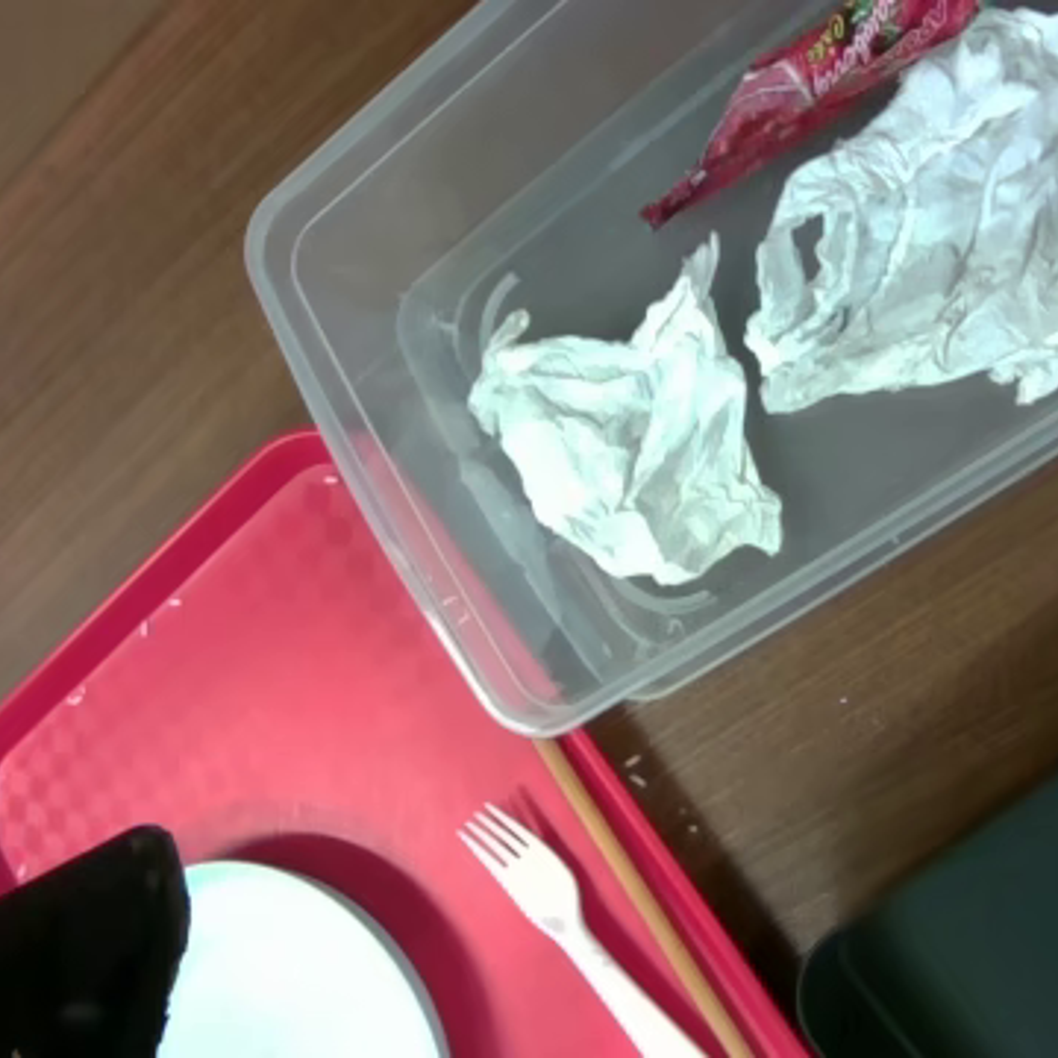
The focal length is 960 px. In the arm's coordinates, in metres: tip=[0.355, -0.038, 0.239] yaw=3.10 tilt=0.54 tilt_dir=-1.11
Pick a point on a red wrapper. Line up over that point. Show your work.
Red wrapper: pixel (809, 77)
Spot straight below the gripper: (844, 655)
Offset right in the picture ≈ -0.008 m
Offset up in the picture ≈ 0.193 m
Picture right, in the arm's axes = (cos(yaw), sin(yaw)) = (cos(3.10), sin(3.10)) = (-0.999, 0.042)
Picture up, in the arm's axes = (-sin(yaw), cos(yaw)) = (-0.042, -0.999)
Move = offset right × picture right + offset up × picture up = -0.008 × (-0.999, 0.042) + 0.193 × (-0.042, -0.999) = (0.000, -0.193) m
Goal = tip + move = (0.355, -0.038) + (0.000, -0.193) = (0.355, -0.231) m
Length of the move = √(0.000² + (-0.193)²) = 0.193 m
Lined up to begin with (within 0.02 m)? 0.193 ≥ 0.02, so no
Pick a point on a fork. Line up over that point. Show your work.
Fork: pixel (521, 862)
Spot straight below the gripper: (844, 655)
Offset right in the picture ≈ -0.121 m
Offset up in the picture ≈ -0.082 m
Picture right, in the arm's axes = (cos(yaw), sin(yaw)) = (cos(3.10), sin(3.10)) = (-0.999, 0.042)
Picture up, in the arm's axes = (-sin(yaw), cos(yaw)) = (-0.042, -0.999)
Move = offset right × picture right + offset up × picture up = -0.121 × (-0.999, 0.042) + (-0.082) × (-0.042, -0.999) = (0.124, 0.077) m
Goal = tip + move = (0.355, -0.038) + (0.124, 0.077) = (0.479, 0.039) m
Length of the move = √(0.124² + 0.077²) = 0.146 m
Lined up to begin with (within 0.02 m)? 0.146 ≥ 0.02, so no
